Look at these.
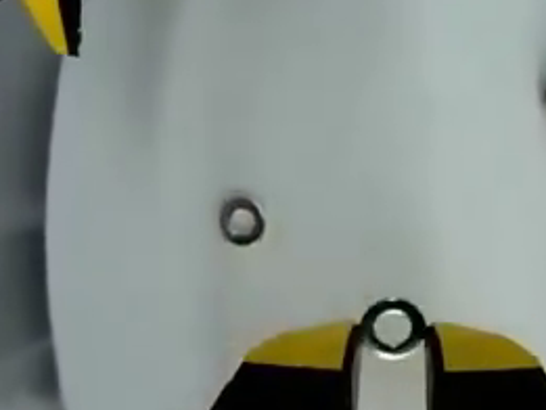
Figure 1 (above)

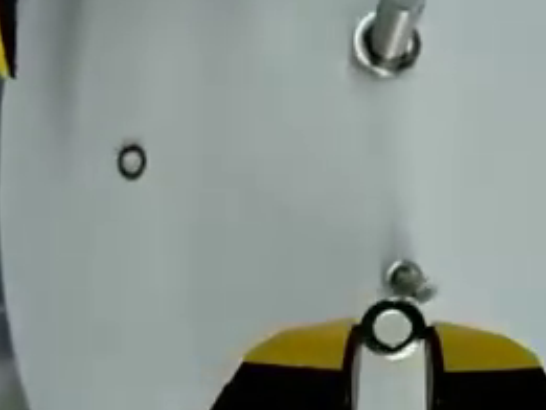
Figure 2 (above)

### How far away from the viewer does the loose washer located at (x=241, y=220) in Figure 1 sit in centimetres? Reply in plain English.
The loose washer located at (x=241, y=220) in Figure 1 sits 18.0 centimetres from the camera.

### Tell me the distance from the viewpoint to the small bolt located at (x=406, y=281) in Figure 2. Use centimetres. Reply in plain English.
Along the camera's viewing axis, the small bolt located at (x=406, y=281) in Figure 2 is 20.0 centimetres out.

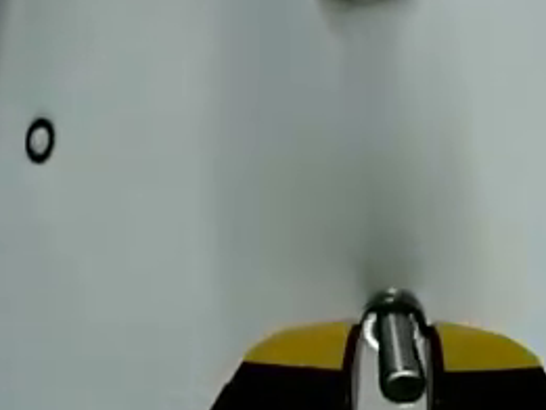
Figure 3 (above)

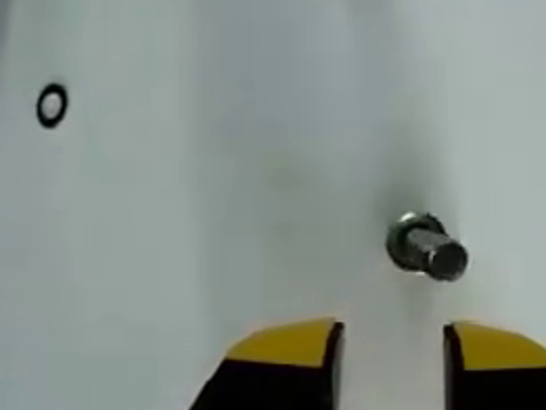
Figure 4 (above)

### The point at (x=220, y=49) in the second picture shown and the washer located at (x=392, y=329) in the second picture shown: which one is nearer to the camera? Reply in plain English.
Of the point at (x=220, y=49) in the second picture shown and the washer located at (x=392, y=329) in the second picture shown, nearest the camera position is the washer located at (x=392, y=329) in the second picture shown.

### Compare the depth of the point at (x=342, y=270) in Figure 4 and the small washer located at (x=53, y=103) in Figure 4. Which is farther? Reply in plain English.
Comparing the small washer located at (x=53, y=103) in Figure 4 and the point at (x=342, y=270) in Figure 4, the more distant object is the small washer located at (x=53, y=103) in Figure 4.

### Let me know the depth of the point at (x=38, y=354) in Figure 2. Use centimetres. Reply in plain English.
The point at (x=38, y=354) in Figure 2 is at a depth of 23.9 centimetres.

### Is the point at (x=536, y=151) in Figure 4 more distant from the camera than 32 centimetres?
no

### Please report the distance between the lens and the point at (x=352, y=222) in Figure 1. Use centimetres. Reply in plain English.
From where the picture was taken, the point at (x=352, y=222) in Figure 1 is about 17.0 centimetres away.

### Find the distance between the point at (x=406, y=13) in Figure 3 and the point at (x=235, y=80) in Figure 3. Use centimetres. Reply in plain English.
From the point at (x=406, y=13) in Figure 3 to the point at (x=235, y=80) in Figure 3 it is 6.4 centimetres.

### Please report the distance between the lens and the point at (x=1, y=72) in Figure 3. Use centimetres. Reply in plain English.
Measured from the camera, the point at (x=1, y=72) in Figure 3 is 17.8 centimetres away.

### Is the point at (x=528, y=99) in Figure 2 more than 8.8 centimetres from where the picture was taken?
yes

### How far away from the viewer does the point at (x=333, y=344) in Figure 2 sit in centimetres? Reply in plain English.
From the lens, the point at (x=333, y=344) in Figure 2 is about 9.5 centimetres away.

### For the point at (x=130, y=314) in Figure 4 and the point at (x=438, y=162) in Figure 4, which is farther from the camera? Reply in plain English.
Checking the point at (x=130, y=314) in Figure 4 against the point at (x=438, y=162) in Figure 4, the farther from the camera turns out to be the point at (x=130, y=314) in Figure 4.

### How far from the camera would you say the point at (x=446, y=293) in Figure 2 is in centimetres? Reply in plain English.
The camera sees the point at (x=446, y=293) in Figure 2 at a depth of 21.5 centimetres.

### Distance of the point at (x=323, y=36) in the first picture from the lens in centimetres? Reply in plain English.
The point at (x=323, y=36) in the first picture lies at roughly 17.6 centimetres from the camera.

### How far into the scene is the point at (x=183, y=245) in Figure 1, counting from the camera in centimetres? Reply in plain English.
The point at (x=183, y=245) in Figure 1 has a depth from the camera of 18.5 centimetres.

